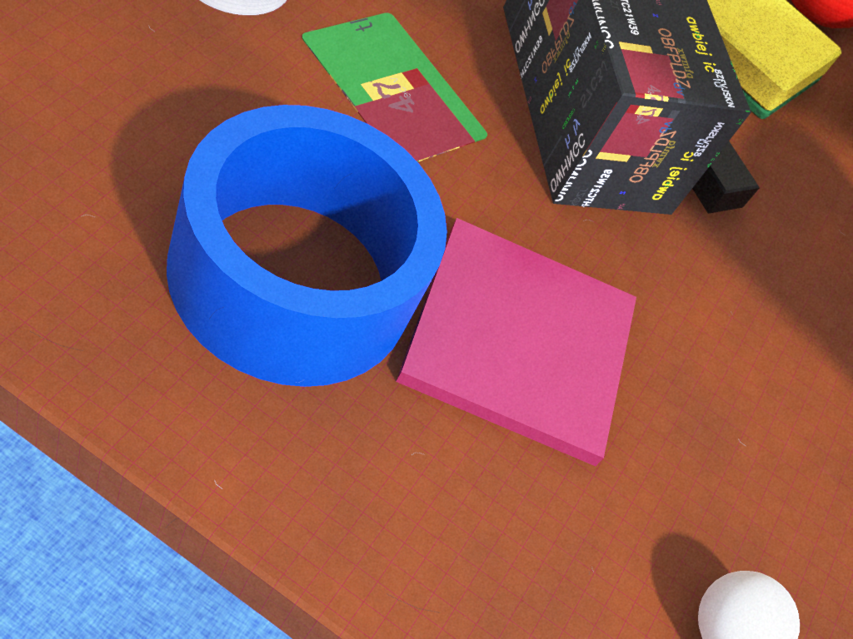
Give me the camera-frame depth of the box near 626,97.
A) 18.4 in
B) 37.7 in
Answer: A) 18.4 in
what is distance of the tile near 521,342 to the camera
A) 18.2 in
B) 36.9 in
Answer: A) 18.2 in
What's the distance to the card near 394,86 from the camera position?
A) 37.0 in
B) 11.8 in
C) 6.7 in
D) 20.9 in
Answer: D) 20.9 in
